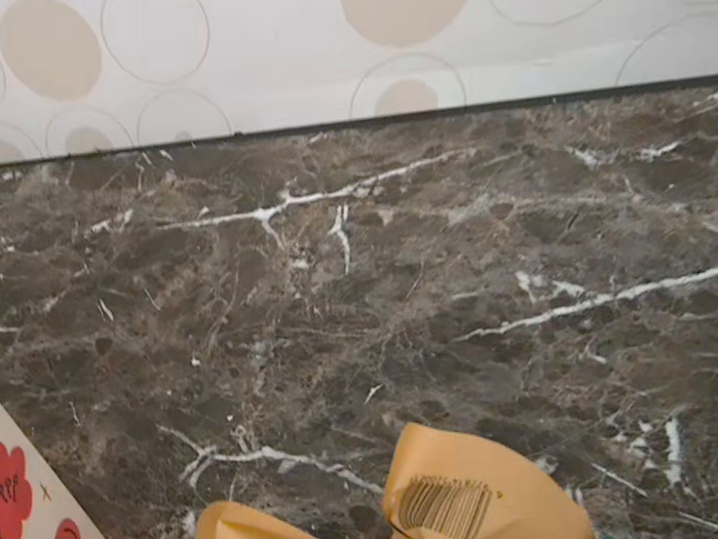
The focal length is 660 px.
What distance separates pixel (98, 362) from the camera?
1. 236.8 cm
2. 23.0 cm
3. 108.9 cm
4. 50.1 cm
4
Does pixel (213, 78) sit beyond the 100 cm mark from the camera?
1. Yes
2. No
2
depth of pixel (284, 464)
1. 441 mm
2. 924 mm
1
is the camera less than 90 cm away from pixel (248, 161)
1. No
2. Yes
2
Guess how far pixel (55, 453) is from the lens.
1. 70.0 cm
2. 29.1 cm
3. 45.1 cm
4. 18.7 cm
3
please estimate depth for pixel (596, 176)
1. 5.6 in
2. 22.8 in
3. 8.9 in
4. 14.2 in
2
